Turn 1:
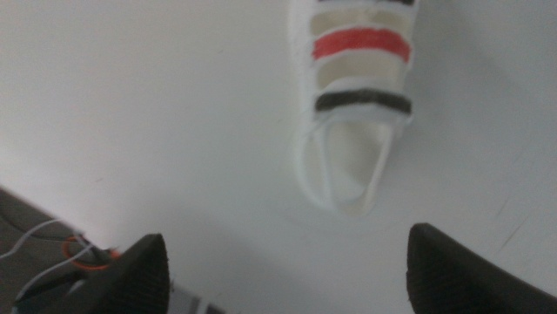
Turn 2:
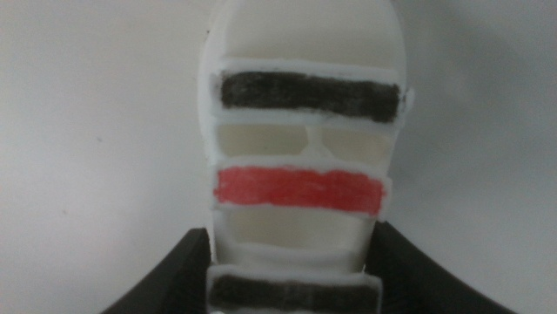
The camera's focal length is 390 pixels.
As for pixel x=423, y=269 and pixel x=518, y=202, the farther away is pixel x=518, y=202.
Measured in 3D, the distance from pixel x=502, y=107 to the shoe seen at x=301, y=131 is 3 in.
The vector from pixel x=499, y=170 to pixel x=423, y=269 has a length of 3 in.
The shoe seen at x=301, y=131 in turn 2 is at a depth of 4 in.
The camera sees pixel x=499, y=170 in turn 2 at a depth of 6 in.
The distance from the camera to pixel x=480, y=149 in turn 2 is 5 in.
